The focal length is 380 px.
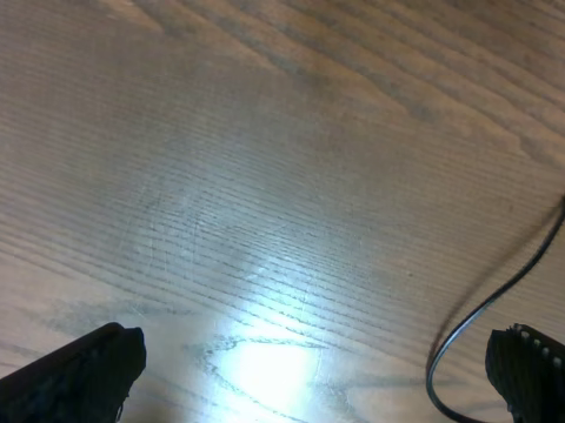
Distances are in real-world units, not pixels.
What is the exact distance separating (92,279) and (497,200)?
11.64 inches

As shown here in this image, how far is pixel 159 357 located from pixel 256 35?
24.5cm

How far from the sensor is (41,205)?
0.908ft

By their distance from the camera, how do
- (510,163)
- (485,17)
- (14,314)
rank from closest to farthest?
(485,17) → (510,163) → (14,314)

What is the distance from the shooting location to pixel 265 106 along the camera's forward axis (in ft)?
0.815

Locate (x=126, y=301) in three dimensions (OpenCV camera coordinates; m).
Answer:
(-0.114, 0.067, 0.293)

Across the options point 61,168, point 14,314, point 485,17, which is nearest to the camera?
point 485,17

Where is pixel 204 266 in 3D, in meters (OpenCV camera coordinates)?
(-0.056, 0.039, 0.282)

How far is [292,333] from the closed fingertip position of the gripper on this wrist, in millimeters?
206

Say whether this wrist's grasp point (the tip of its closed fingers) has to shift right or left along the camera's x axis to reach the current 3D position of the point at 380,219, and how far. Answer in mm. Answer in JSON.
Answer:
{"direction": "right", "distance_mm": 61}

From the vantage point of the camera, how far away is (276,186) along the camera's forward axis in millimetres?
262

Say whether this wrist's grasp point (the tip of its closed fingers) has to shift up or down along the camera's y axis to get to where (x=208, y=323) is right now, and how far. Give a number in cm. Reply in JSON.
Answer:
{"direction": "down", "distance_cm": 5.1}

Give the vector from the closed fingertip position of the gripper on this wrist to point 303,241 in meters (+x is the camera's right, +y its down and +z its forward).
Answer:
(0.007, -0.013, 0.177)

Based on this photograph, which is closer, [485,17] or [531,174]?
[485,17]

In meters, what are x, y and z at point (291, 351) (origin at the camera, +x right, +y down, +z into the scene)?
(0.007, 0.109, 0.297)

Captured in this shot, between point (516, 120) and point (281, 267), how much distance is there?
0.621ft

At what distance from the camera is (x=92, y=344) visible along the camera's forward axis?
85 millimetres

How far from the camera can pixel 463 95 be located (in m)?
0.238

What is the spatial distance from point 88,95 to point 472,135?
0.823ft

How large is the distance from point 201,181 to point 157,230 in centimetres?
4.9

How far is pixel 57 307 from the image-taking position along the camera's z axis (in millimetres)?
298

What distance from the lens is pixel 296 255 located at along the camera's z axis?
27.5cm

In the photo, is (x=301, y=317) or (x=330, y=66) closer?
(x=330, y=66)

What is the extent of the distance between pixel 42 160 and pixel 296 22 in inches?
7.44

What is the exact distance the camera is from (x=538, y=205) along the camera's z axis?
25.4cm

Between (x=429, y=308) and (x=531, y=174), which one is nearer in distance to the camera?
(x=531, y=174)

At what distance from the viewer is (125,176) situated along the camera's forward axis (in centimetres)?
26.7
